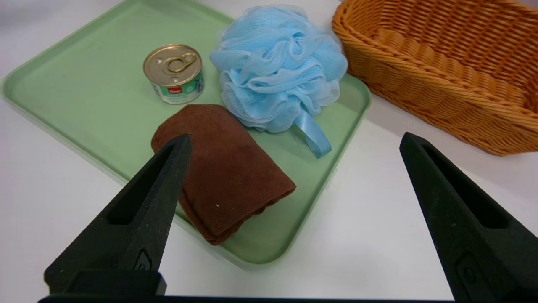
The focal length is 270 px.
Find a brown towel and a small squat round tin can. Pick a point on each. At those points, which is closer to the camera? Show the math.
Brown towel: pixel (236, 182), depth ~ 22.6 cm
Small squat round tin can: pixel (172, 63), depth ~ 31.3 cm
Depths: 22.6 < 31.3
Closer: brown towel
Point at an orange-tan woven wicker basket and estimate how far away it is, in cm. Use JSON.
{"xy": [441, 54], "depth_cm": 39.3}
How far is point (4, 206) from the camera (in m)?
0.26
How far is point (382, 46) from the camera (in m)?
0.28
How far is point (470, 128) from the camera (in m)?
0.31
